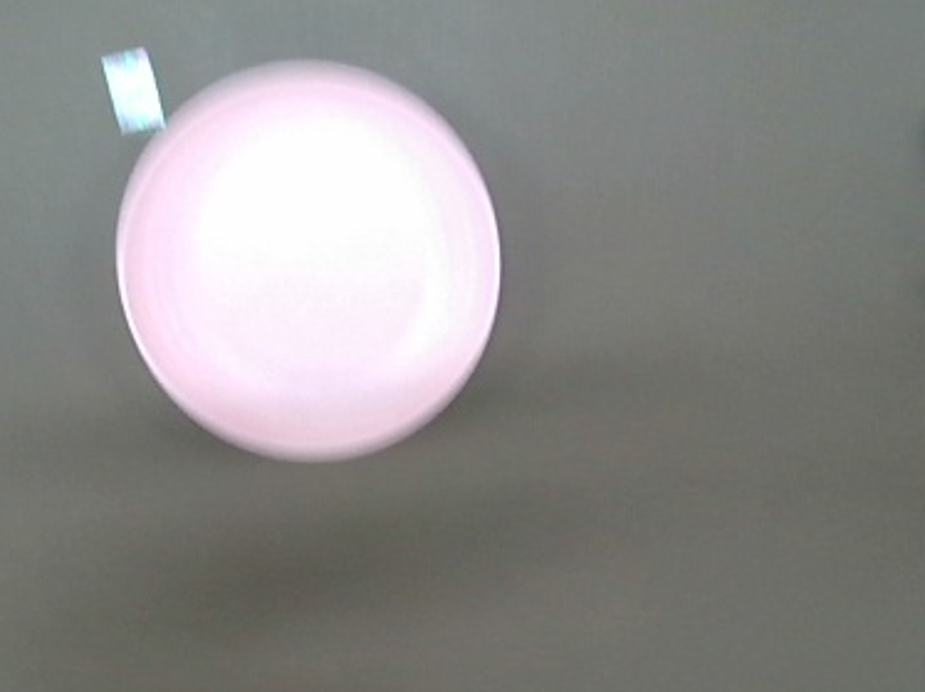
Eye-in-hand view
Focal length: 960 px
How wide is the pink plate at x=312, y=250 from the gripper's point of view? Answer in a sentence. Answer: The pink plate at x=312, y=250 has a width of 19.7 cm.
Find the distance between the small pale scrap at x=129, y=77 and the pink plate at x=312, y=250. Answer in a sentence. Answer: Measured point to point, the small pale scrap at x=129, y=77 and the pink plate at x=312, y=250 are 12.8 cm apart.
